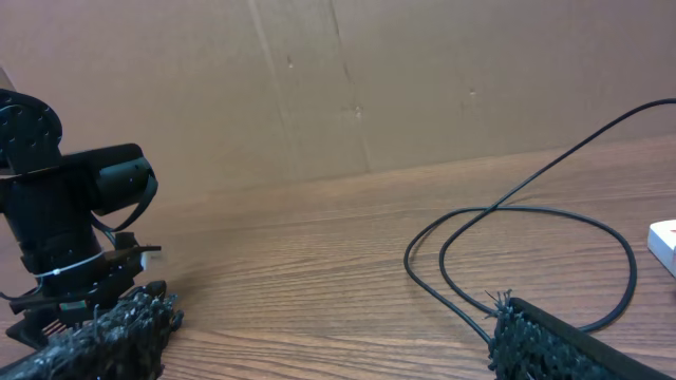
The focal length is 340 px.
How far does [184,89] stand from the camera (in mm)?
680

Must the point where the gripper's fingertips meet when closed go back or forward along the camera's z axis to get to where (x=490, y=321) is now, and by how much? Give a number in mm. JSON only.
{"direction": "forward", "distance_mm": 198}

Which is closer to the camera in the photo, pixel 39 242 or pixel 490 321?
pixel 490 321

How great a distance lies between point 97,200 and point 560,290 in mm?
448

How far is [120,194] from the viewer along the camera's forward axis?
0.356 metres

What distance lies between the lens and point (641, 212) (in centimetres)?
35.6

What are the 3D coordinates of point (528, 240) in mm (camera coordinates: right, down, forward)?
(208, 55, 366)

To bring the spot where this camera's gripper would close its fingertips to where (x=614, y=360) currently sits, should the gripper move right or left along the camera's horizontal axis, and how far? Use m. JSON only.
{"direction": "right", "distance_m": 0.051}

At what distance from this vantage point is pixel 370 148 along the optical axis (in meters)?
0.623

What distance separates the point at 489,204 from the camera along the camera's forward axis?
17.52 inches

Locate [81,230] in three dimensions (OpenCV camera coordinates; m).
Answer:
(-0.247, 0.041, 0.331)

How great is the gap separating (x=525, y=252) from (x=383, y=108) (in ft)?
1.081

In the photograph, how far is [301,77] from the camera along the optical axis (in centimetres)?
60.3

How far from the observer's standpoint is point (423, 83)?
0.549 metres

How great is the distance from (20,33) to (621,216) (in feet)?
3.640

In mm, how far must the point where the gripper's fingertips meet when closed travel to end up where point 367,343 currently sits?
239

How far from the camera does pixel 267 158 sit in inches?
27.33

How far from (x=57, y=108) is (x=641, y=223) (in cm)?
108.7

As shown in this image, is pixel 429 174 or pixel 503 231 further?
pixel 429 174

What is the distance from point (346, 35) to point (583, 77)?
352 millimetres

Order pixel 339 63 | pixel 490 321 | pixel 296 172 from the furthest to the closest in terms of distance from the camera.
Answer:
pixel 296 172, pixel 339 63, pixel 490 321

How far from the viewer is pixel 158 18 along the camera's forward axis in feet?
2.069

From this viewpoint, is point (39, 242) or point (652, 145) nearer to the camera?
point (39, 242)

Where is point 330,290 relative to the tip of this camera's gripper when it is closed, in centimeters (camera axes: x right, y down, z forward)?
(-0.5, 7.9, 28.8)

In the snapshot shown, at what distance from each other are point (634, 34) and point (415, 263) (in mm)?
419

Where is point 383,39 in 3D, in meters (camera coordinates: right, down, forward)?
(0.077, -0.235, 0.537)

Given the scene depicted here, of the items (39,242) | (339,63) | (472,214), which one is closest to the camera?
(39,242)
